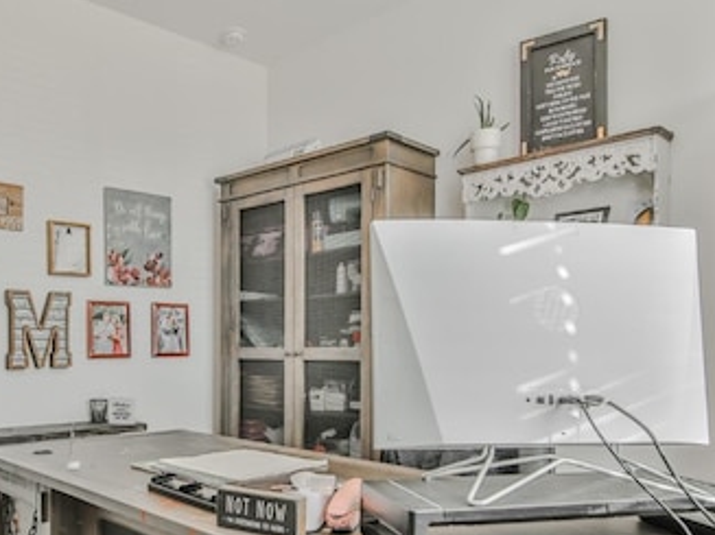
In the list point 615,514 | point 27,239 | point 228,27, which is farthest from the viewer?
point 228,27

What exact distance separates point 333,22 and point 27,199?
1.92 m

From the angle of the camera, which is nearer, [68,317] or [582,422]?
[582,422]

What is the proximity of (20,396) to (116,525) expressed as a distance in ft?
6.06

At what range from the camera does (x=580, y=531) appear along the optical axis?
119 centimetres

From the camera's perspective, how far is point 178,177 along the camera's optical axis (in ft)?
12.6

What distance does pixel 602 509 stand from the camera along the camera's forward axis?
1.07m

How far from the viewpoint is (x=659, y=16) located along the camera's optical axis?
2.91 metres

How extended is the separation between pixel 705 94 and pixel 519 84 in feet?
2.48

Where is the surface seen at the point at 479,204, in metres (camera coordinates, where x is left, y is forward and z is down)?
(-0.52, 3.14, -0.26)

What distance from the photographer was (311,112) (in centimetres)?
413

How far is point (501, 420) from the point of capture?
3.59 feet

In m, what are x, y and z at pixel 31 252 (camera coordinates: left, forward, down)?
(1.58, 3.12, -0.08)

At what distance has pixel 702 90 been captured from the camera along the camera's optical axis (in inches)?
109

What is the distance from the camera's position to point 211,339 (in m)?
3.91

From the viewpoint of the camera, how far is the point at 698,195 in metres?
2.72

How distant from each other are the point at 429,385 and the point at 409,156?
2.33m

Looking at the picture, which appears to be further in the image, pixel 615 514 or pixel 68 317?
pixel 68 317

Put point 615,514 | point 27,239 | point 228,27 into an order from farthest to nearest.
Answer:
point 228,27
point 27,239
point 615,514

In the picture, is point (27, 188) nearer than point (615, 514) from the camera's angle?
No

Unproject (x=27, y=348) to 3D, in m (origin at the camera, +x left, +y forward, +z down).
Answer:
(1.57, 3.02, 0.38)

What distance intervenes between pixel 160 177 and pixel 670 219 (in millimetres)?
2489

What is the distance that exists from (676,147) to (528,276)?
1953 millimetres
